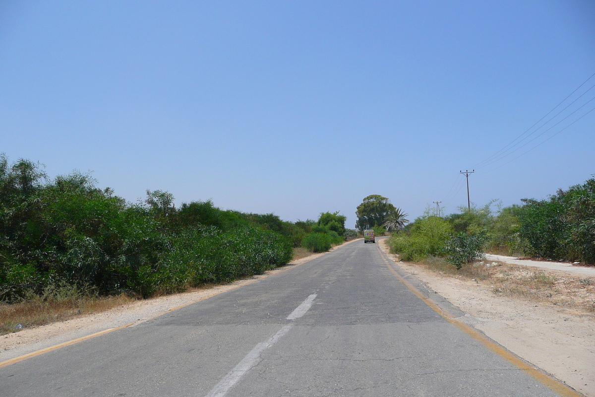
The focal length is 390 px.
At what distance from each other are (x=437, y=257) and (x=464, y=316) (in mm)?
15761

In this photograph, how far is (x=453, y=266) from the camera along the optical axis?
18359 millimetres

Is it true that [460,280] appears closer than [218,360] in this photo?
No

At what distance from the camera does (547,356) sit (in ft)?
17.1

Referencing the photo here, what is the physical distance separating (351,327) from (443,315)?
225cm

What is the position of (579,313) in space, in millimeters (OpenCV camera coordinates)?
(5758, 2355, 7918)

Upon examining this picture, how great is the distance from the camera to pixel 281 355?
5.34 m

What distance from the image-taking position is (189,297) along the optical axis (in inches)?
480

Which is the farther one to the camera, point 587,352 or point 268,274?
point 268,274

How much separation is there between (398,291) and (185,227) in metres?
13.6

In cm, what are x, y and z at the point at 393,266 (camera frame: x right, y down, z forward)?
(557, 394, 2239)

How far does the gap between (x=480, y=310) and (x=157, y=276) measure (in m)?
9.85

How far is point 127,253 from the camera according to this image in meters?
13.1

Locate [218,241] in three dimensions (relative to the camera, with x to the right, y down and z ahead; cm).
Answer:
(-351, 192, 1731)

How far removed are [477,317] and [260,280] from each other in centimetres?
1078

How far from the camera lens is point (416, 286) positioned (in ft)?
42.8

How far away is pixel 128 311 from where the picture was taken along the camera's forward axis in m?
9.97

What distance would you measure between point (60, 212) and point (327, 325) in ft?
32.4

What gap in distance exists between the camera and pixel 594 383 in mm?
4215

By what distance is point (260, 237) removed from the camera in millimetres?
24203

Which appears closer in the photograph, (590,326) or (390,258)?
(590,326)

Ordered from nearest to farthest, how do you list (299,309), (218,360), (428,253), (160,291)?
(218,360) < (299,309) < (160,291) < (428,253)

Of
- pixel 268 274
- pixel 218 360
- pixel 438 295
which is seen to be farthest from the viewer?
pixel 268 274
